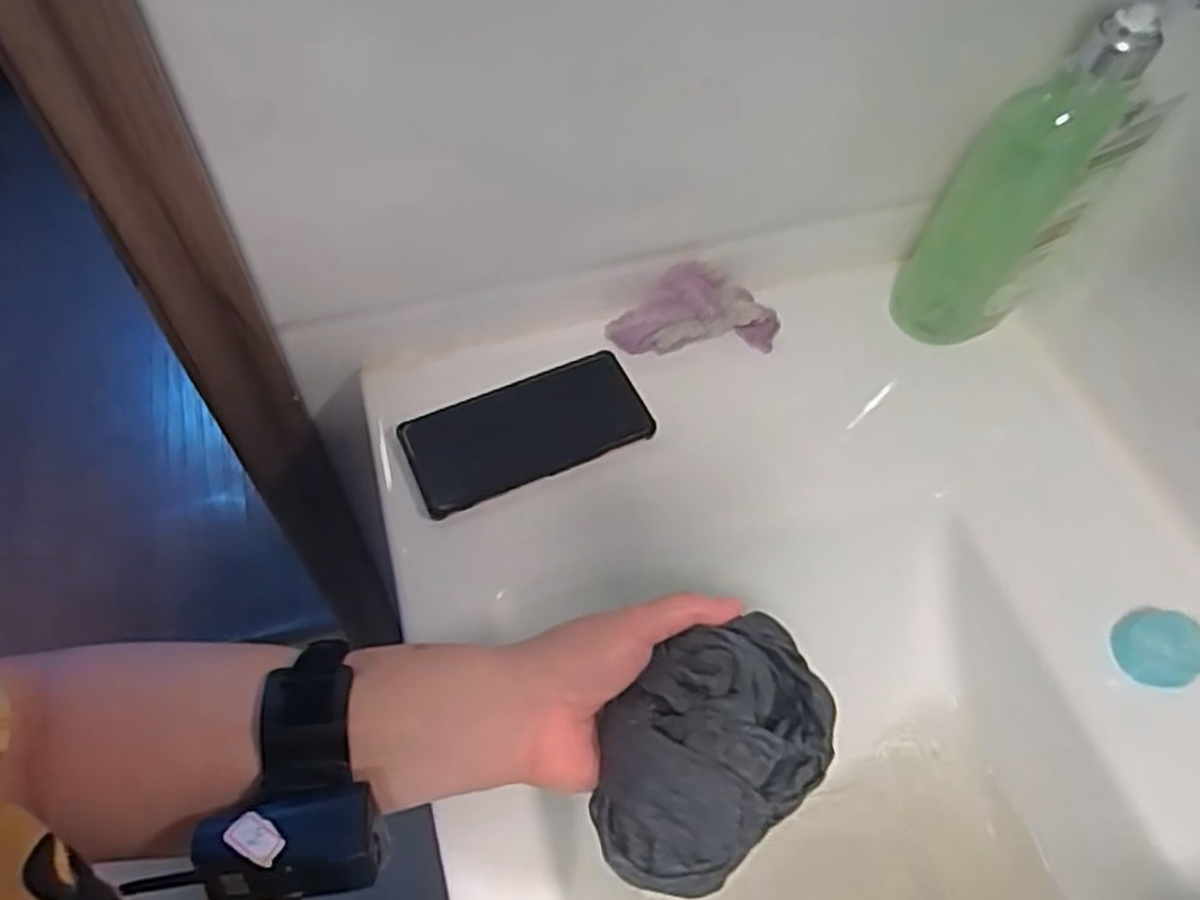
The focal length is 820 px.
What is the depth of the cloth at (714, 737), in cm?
36.7
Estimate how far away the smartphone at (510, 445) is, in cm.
57.4
